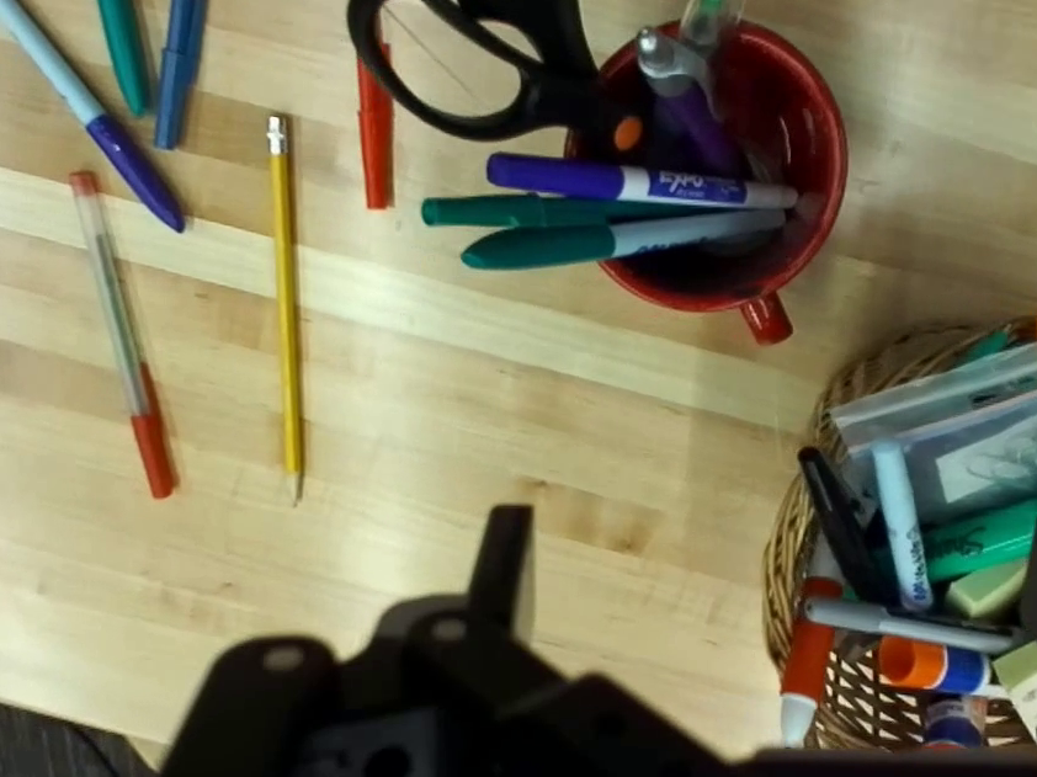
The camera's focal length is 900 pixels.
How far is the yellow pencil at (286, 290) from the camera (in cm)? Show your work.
True size ≈ 17.3 cm
Edge pixels: (278, 113), (297, 499)
Apparent size = √((297 - 278)² + (499 - 113)²) = 386 px
Distance = focal length × true size / apparent size = 900 × 17.3 / 386 = 40.3 cm
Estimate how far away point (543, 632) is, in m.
0.44
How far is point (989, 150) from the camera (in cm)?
35.5
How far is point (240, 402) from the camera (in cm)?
41.7
